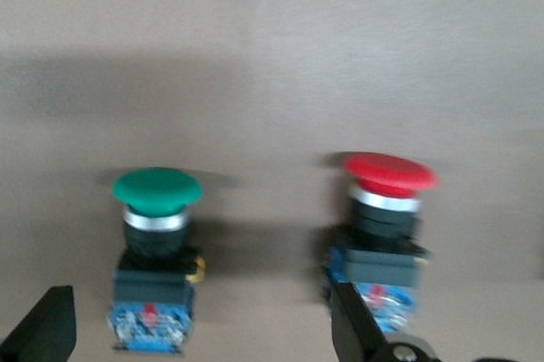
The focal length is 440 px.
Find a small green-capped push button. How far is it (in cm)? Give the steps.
Location: (155, 192)
Edge pixels: (113, 192), (201, 192)
Apparent span = 201 - 113 = 88 px
Physical span: about 3.7 cm
Distance from the camera = focal length * physical span / apparent span = 440 * 3.7 / 88 = 18.5 cm
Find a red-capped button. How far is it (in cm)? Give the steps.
Location: (393, 176)
Edge pixels: (345, 165), (432, 187)
Apparent span = sqrt((432 - 345)^2 + (187 - 165)^2) = 90 px
Physical span: about 3.7 cm
Distance from the camera = focal length * physical span / apparent span = 440 * 3.7 / 90 = 18.1 cm
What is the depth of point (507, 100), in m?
0.209
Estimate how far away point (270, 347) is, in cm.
22.5
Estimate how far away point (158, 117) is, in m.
0.207
